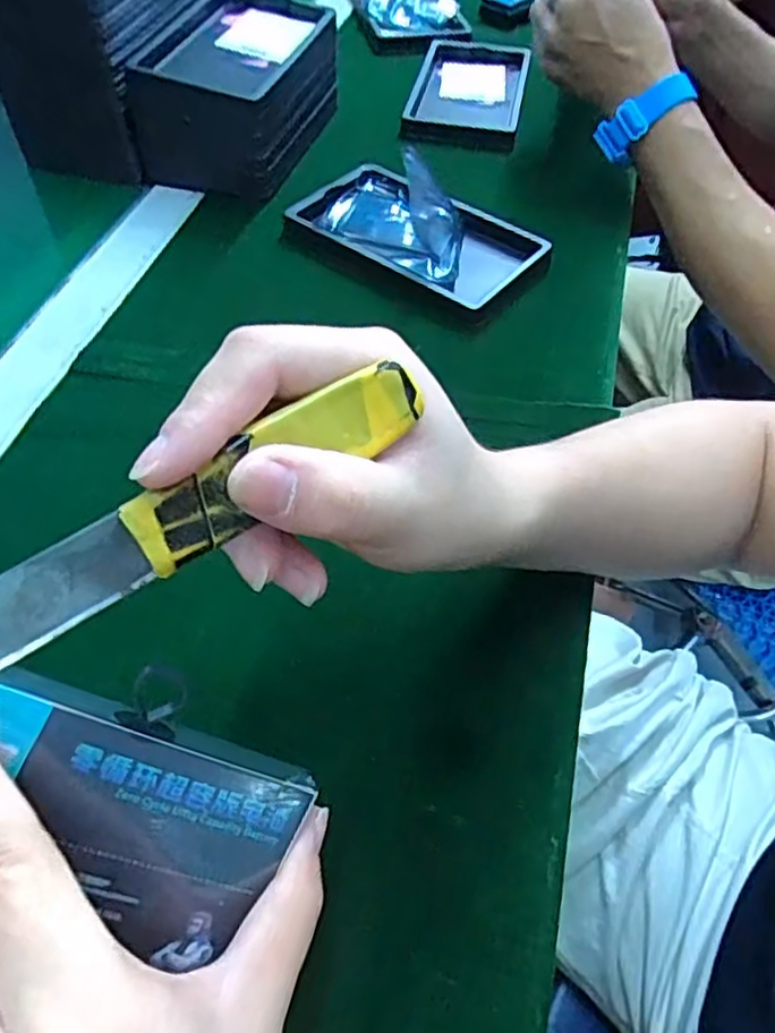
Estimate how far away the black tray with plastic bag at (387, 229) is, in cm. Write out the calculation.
Edges: (284, 215), (550, 252)
True size ≈ 17.7 cm
Size in the image = √((550 − 284)² + (252 − 215)²) = 269 px
Focal length ≈ 730 px
Depth = focal length × true size ÷ size in the image = 730 × 17.7 ÷ 269 = 48.0 cm
